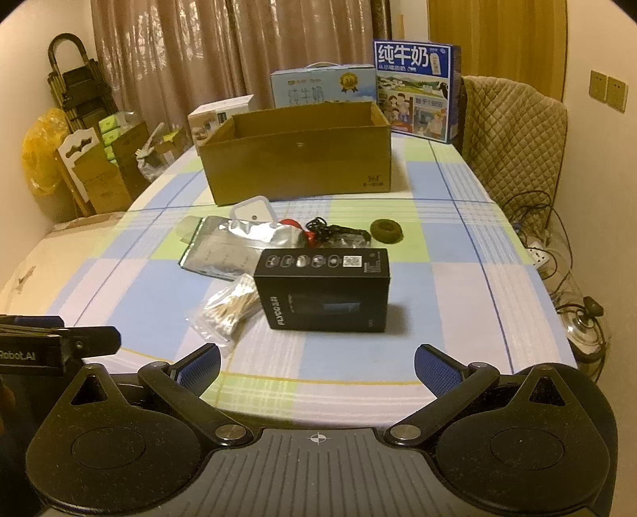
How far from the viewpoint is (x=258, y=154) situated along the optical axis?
0.471 meters

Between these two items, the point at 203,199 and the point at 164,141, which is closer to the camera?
the point at 203,199

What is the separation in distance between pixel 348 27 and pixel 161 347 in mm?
1672

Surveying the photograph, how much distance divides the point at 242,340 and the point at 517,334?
12.27 inches

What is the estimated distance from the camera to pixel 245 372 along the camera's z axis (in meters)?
0.287

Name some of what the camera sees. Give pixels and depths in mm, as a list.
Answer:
- foil pouch (235,248): 372 mm
- white case (253,209): 433 mm
- open cardboard box (296,153): 469 mm
- black carton (324,290): 274 mm

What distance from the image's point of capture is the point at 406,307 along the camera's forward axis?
32.9 cm

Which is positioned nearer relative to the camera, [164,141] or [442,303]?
[442,303]

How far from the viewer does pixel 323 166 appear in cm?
48.6

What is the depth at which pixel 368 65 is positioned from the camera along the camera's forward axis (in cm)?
64.6

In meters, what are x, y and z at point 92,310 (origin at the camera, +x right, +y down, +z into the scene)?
(-0.353, 0.056, 0.367)

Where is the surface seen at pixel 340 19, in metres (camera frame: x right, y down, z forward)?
(0.117, -1.338, 1.129)

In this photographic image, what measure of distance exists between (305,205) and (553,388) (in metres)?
0.490

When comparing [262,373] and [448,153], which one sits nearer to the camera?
[262,373]

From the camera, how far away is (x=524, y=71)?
0.591m

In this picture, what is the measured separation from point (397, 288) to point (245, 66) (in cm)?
160.0

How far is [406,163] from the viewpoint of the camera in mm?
611

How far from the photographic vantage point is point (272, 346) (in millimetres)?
308
